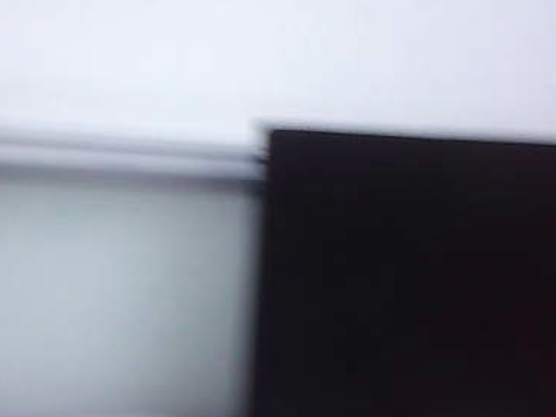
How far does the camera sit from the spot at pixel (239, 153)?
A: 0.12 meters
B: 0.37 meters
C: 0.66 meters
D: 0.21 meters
C
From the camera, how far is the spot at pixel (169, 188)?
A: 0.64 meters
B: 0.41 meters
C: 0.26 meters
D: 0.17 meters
A
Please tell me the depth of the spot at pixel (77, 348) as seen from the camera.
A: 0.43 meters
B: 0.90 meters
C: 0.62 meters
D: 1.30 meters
C
